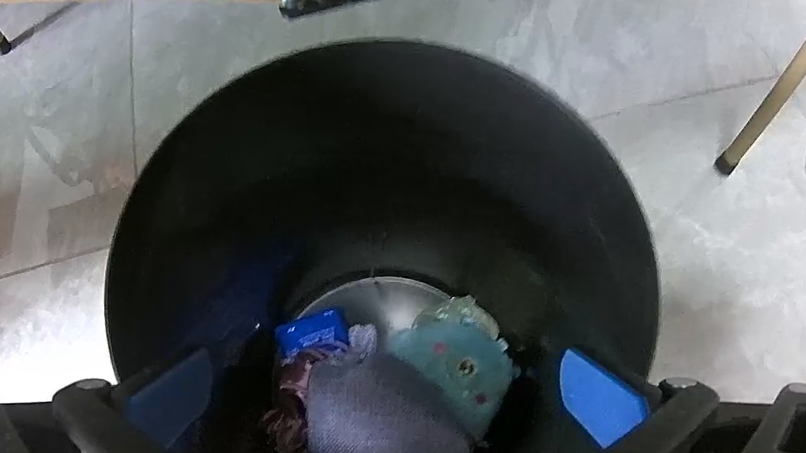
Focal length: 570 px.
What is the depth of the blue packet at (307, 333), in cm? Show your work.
Physical span ≈ 5.8 cm
Opposite edges: (276, 340), (346, 325)
Apparent span = √((346 − 276)² + (340 − 325)²) = 72 px
Depth = focal length × physical span / apparent span = 570 × 5.8 / 72 = 45.9 cm
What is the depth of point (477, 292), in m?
0.435
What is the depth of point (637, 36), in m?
0.641
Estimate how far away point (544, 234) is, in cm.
30.0
